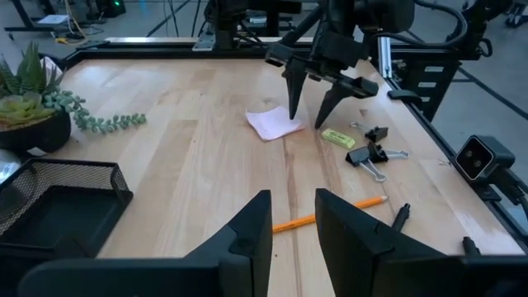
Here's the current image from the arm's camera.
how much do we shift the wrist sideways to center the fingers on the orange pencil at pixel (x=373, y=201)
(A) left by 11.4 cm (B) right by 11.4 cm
B
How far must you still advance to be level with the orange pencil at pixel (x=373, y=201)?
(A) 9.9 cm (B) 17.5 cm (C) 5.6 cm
B
